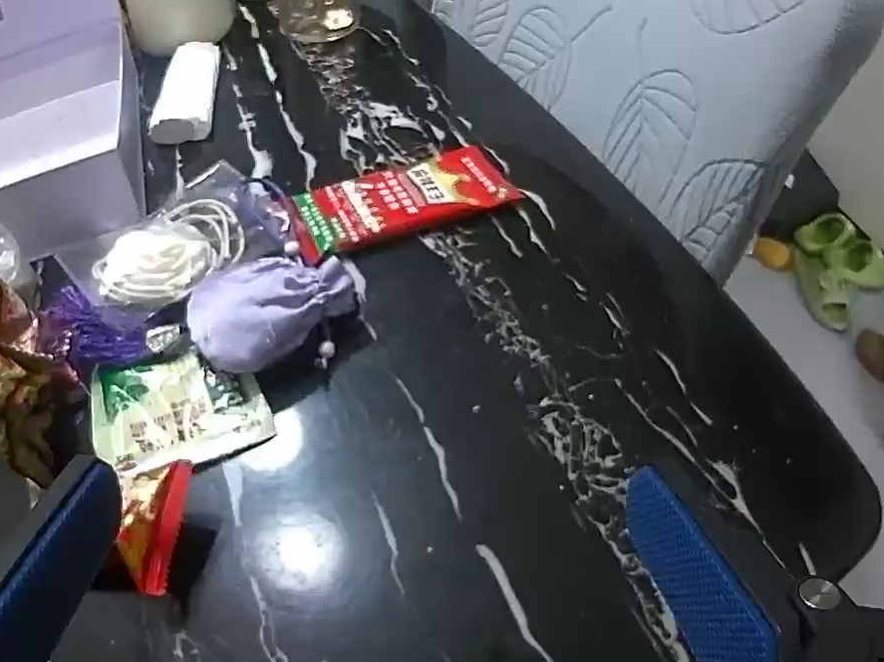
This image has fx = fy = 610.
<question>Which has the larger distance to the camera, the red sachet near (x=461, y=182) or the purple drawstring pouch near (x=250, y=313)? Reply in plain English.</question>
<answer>It would be the red sachet.</answer>
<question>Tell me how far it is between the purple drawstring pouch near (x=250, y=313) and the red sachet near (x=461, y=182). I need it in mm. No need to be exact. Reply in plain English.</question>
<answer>Around 157 mm.</answer>
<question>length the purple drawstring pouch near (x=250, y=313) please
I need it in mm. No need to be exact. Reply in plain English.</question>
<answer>Roughly 76 mm at its longest.</answer>
